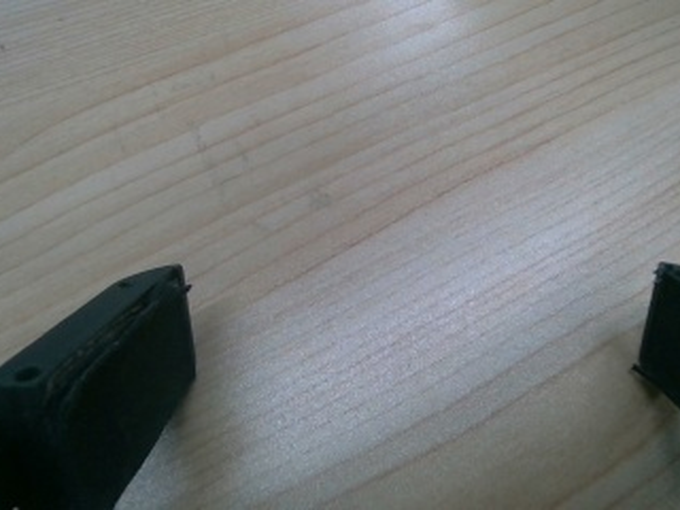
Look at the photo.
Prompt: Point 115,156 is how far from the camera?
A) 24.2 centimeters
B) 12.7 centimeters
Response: B

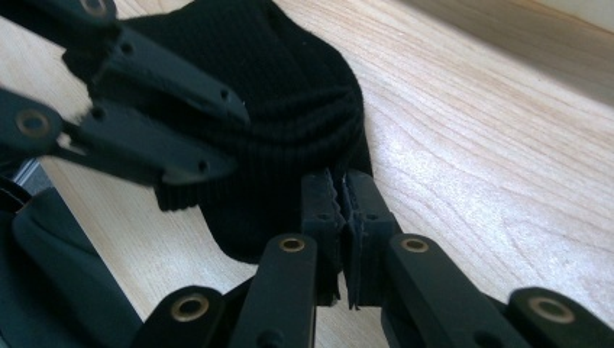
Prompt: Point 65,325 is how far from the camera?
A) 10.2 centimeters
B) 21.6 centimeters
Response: B

